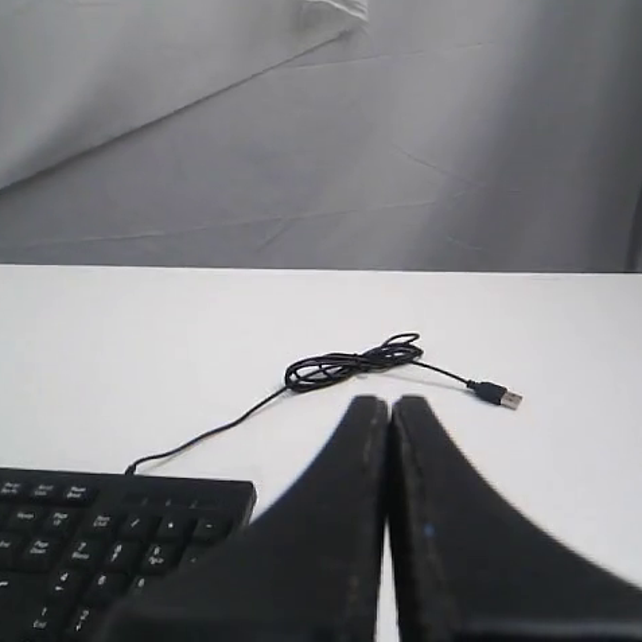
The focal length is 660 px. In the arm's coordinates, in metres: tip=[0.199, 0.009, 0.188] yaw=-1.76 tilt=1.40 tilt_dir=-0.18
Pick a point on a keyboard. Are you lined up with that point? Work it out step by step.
Keyboard: pixel (50, 547)
Where the gripper would land, going straight down: below the picture
Gap right in the picture: about -0.169 m
Gap up in the picture: about 0.145 m
Picture right, in the arm's axes = (cos(yaw), sin(yaw)) = (cos(-1.76), sin(-1.76)) = (-0.188, -0.982)
Picture up, in the arm's axes = (-sin(yaw), cos(yaw)) = (0.982, -0.188)
Move = gap right * picture right + gap up * picture up = -0.169 * (-0.188, -0.982) + 0.145 * (0.982, -0.188) = (0.174, 0.139) m
New position = tip + move = (0.199, 0.009) + (0.174, 0.139) = (0.373, 0.148) m
Distance to move = sqrt(0.174^2 + 0.139^2) = 0.223 m
Lined up (within 0.02 m)? 0.223 >= 0.02, so no
